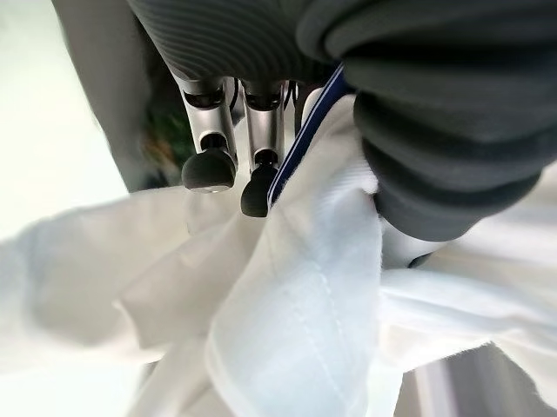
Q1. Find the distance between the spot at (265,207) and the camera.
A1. approximately 131 millimeters

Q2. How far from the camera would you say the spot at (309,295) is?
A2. approximately 74 millimeters

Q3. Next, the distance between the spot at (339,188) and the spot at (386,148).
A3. approximately 19 millimeters

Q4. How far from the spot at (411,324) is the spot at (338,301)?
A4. approximately 37 millimeters

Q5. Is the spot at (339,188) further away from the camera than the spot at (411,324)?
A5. no

